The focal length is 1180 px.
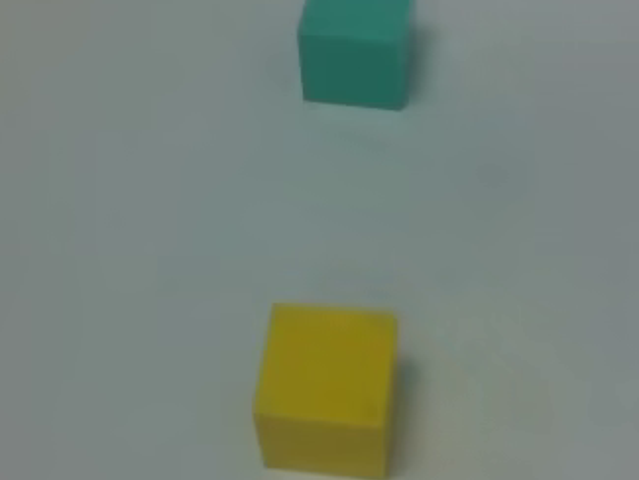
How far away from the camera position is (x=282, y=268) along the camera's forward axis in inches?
15.36

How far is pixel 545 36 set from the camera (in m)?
0.45

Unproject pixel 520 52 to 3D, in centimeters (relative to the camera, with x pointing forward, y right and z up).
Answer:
(44.6, 7.5, 7.0)

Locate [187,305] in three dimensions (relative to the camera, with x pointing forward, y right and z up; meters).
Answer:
(0.383, -0.043, -0.021)

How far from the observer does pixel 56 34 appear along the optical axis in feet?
1.53

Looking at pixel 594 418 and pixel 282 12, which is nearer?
pixel 594 418

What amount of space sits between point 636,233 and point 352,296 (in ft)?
0.31

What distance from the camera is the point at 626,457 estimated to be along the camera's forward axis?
0.34 metres

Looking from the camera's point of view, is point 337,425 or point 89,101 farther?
point 89,101

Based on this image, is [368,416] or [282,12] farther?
[282,12]

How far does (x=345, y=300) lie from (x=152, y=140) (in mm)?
100

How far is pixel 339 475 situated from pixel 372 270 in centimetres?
7.5

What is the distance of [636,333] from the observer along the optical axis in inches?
14.51

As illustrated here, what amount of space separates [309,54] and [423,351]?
116 mm

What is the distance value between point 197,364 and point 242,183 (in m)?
0.07

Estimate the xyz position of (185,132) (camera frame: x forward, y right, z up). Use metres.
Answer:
(0.430, -0.049, 0.039)

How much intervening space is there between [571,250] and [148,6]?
0.648 feet

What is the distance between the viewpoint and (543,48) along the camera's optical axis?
0.45 meters

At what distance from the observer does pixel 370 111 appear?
0.43 meters

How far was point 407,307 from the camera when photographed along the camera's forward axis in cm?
37.8

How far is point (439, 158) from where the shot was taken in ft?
1.36
